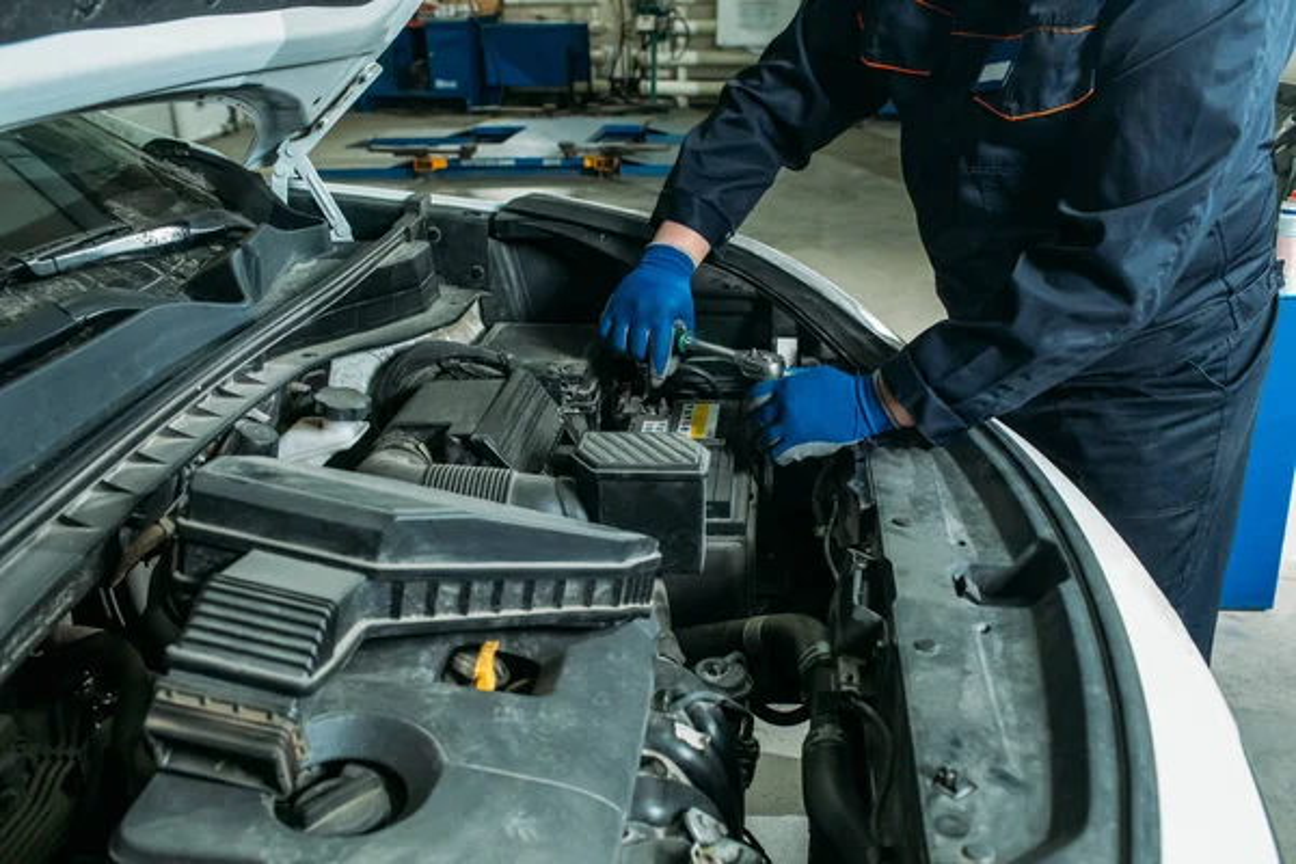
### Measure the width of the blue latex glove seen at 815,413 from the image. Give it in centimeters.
9.3 cm

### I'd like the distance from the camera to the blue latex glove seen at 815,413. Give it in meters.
1.812 m

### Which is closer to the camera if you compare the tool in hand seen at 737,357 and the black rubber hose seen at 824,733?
The black rubber hose

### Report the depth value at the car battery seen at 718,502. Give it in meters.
1.856 m

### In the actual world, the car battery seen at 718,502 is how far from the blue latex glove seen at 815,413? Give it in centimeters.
14.6 cm

